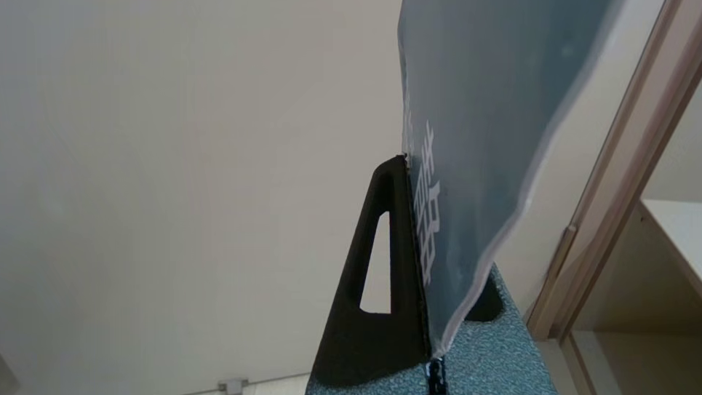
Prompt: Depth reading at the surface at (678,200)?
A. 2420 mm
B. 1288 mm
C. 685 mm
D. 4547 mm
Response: C.

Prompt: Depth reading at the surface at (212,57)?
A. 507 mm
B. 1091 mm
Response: A.

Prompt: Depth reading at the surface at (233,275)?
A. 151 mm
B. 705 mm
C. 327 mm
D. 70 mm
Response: B.

